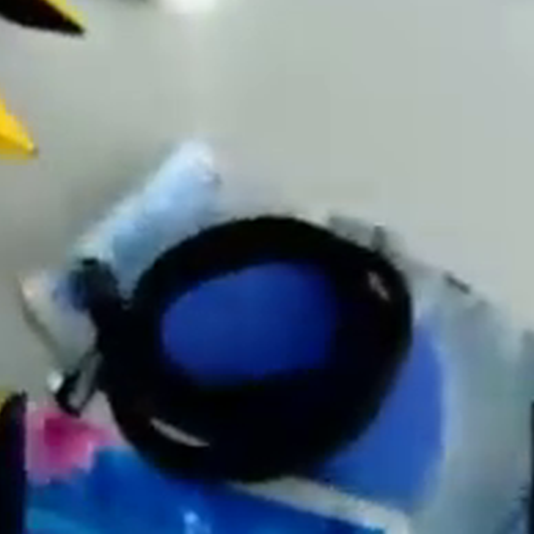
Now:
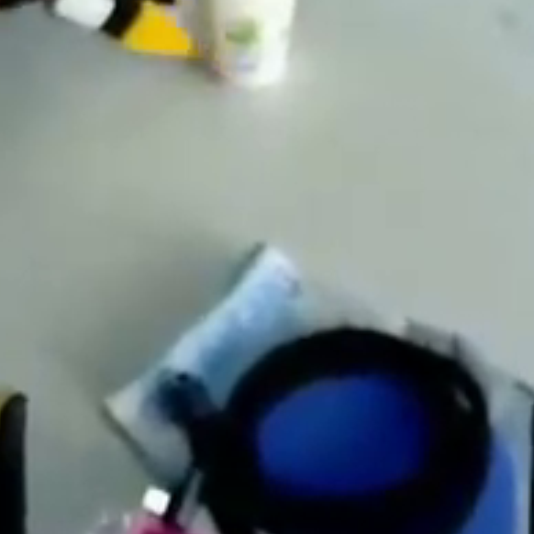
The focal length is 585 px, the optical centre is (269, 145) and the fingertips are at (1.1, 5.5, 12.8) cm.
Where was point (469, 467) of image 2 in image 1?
[383, 356]
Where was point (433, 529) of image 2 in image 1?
[340, 423]
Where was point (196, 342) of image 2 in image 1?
[110, 230]
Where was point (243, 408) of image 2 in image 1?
[150, 296]
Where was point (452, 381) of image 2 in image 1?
[370, 269]
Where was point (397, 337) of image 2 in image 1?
[318, 226]
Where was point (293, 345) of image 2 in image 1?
[207, 233]
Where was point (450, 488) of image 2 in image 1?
[360, 379]
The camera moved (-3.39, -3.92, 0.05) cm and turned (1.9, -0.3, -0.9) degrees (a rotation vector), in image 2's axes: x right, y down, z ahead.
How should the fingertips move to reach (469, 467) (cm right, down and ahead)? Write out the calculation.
In image 1: (383, 356)
Lens distortion: too large to triangulate
Depth ≈ 17.6 cm
Right of the camera ≈ 7.1 cm
Down from the camera ≈ 11.4 cm
From the fingertips = (right, down, depth) − fingertips = (7.1, 11.4, 17.6) − (1.1, 5.5, 12.8) = (6.0, 5.9, 4.8) cm
Would closing now pinch that exact spot? no
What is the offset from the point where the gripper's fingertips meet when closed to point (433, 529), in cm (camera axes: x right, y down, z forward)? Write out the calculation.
In image 1: (340, 423)
Lens distortion: too large to triangulate
Depth ≈ 15.9 cm
Right of the camera ≈ 5.5 cm
Down from the camera ≈ 12.8 cm
From the fingertips = (right, down, depth) − fingertips = (5.5, 12.8, 15.9) − (1.1, 5.5, 12.8) = (4.4, 7.3, 3.1) cm
Would closing now pinch that exact spot? no
